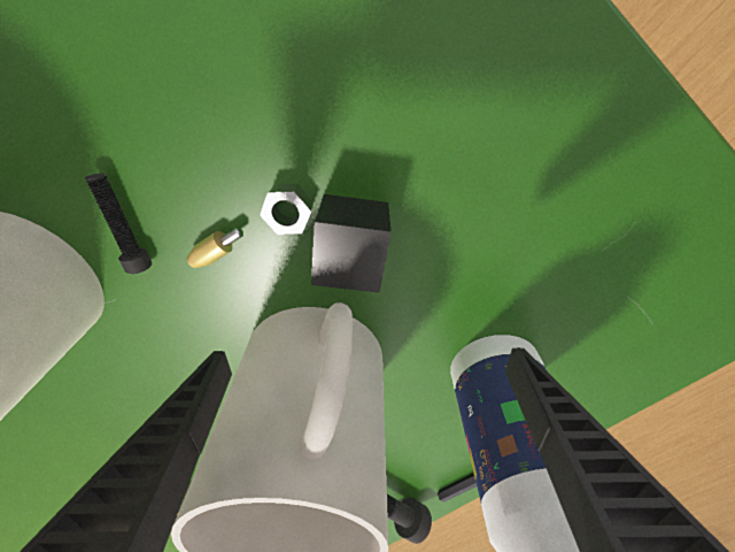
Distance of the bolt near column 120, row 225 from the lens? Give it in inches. Roughly 6.3 inches from the viewpoint.
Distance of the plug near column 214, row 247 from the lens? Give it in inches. Roughly 6.4 inches from the viewpoint.
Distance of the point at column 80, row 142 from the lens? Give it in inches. Roughly 5.9 inches from the viewpoint.
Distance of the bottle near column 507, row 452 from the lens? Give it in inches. Roughly 6.1 inches from the viewpoint.
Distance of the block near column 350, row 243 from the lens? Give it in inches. Roughly 5.5 inches from the viewpoint.
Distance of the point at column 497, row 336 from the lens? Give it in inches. Roughly 8.1 inches from the viewpoint.
